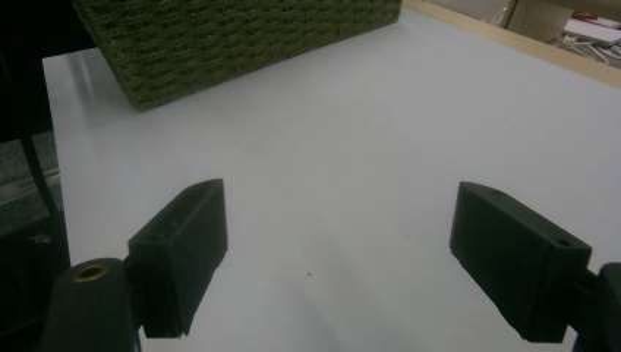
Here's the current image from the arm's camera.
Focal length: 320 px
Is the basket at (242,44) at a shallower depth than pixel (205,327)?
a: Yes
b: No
b
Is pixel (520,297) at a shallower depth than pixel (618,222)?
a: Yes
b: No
a
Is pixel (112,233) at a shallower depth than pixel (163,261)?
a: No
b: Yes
a
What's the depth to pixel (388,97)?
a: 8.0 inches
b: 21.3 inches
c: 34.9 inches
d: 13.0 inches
d
